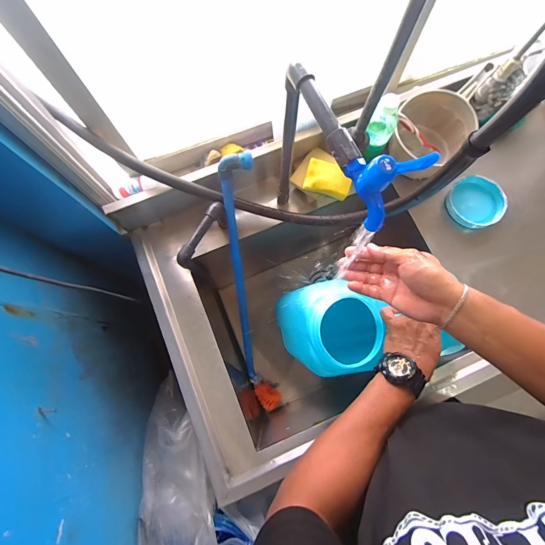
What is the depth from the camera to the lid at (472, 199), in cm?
68.9
